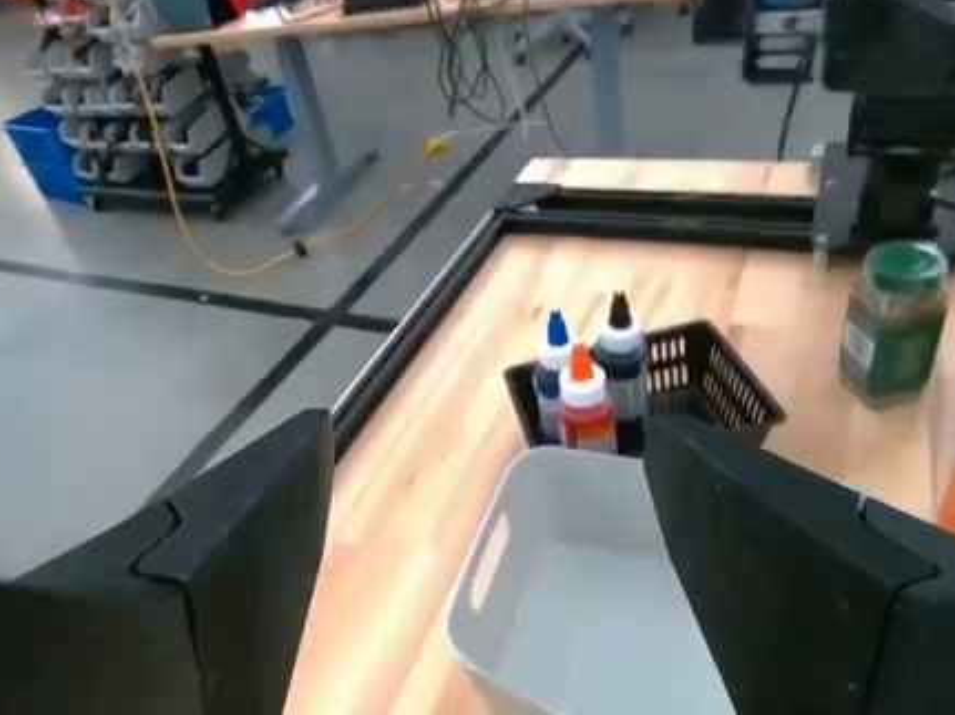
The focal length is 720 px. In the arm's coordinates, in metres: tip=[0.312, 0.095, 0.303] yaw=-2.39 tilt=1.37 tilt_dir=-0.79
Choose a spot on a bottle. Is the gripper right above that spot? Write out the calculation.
Bottle: pixel (588, 415)
Spot straight below the gripper: below the picture
Error right in the picture ≈ 0.048 m
Error up in the picture ≈ 0.256 m
Picture right, in the arm's axes = (cos(yaw), sin(yaw)) = (cos(-2.39), sin(-2.39)) = (-0.731, -0.683)
Picture up, in the arm's axes = (-sin(yaw), cos(yaw)) = (0.683, -0.731)
Move = error right · picture right + error up · picture up = 0.048 · (-0.731, -0.683) + 0.256 · (0.683, -0.731) = (0.140, -0.220) m
Target = tip + move = (0.312, 0.095) + (0.140, -0.220) = (0.452, -0.125) m
Distance to move = √(0.140² + (-0.220)²) = 0.261 m
Lined up (within 0.02 m)? 0.261 ≥ 0.02, so no
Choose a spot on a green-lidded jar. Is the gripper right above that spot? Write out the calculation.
Green-lidded jar: pixel (894, 326)
Spot straight below the gripper: below the picture
Error right in the picture ≈ 0.251 m
Error up in the picture ≈ 0.299 m
Picture right, in the arm's axes = (cos(yaw), sin(yaw)) = (cos(-2.39), sin(-2.39)) = (-0.731, -0.683)
Picture up, in the arm's axes = (-sin(yaw), cos(yaw)) = (0.683, -0.731)
Move = error right · picture right + error up · picture up = 0.251 · (-0.731, -0.683) + 0.299 · (0.683, -0.731) = (0.021, -0.390) m
Target = tip + move = (0.312, 0.095) + (0.021, -0.390) = (0.333, -0.295) m
Distance to move = √(0.021² + (-0.390)²) = 0.391 m
Lined up (within 0.02 m)? 0.391 ≥ 0.02, so no
